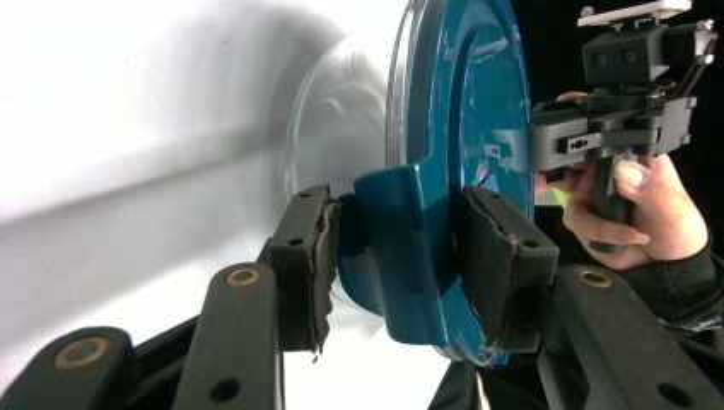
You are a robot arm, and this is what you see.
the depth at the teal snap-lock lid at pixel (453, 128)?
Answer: About 0.099 metres
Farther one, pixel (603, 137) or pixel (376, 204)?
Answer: Pixel (603, 137)
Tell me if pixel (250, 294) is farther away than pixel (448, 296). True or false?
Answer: False
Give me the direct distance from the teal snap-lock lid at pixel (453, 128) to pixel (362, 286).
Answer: About 0.051 metres
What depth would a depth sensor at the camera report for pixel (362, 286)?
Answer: About 0.107 metres
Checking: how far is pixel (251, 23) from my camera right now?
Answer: About 0.155 metres
